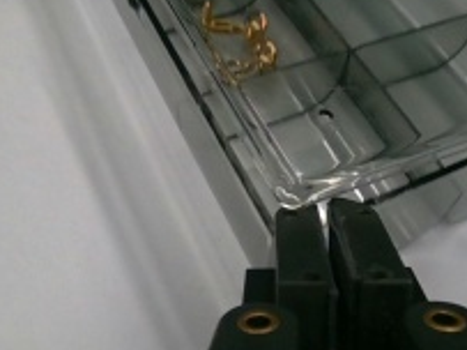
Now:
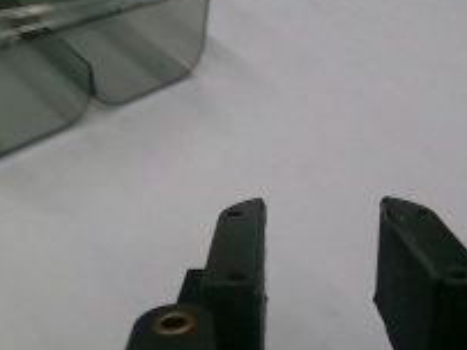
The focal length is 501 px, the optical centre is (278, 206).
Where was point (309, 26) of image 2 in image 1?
out of view
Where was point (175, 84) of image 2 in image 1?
out of view
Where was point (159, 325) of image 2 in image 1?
on the gripper
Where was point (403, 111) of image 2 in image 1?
out of view
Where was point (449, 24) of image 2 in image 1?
out of view
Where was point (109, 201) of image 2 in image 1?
out of view
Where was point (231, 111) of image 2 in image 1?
out of view
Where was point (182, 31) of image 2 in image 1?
out of view
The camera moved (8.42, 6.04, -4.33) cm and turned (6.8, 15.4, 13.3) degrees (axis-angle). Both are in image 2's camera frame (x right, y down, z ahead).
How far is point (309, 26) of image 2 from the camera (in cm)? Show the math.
Same point in image 1: out of view, so can't triangulate
Estimated depth ≈ 29.2 cm
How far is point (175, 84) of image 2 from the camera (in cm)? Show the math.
Same point in image 1: out of view, so can't triangulate
Estimated depth ≈ 23.5 cm
